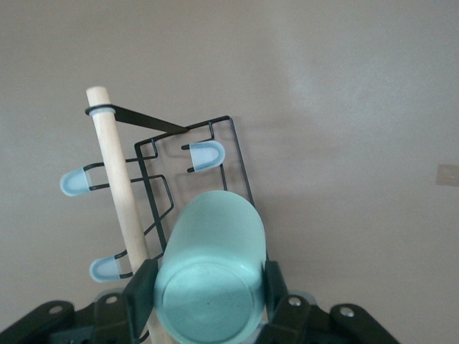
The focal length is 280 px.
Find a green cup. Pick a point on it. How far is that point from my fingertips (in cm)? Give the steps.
Where the fingertips would meet: at (213, 274), depth ≈ 16.4 cm
Green cup: at (210, 277), depth ≈ 13.1 cm
Forward = object depth - fingertip depth = 13.1 - 16.4 = -3.3 cm
Right of the fingertips ≈ 0.1 cm
Down from the fingertips ≈ -1.0 cm
Total distance = sqrt(forward^2 + right^2 + down^2) = sqrt((-3.3)^2 + 0.1^2 + (-1.0)^2) = 3.4 cm
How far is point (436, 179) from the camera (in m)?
0.308
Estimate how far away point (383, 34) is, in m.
0.307
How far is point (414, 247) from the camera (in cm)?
31.7
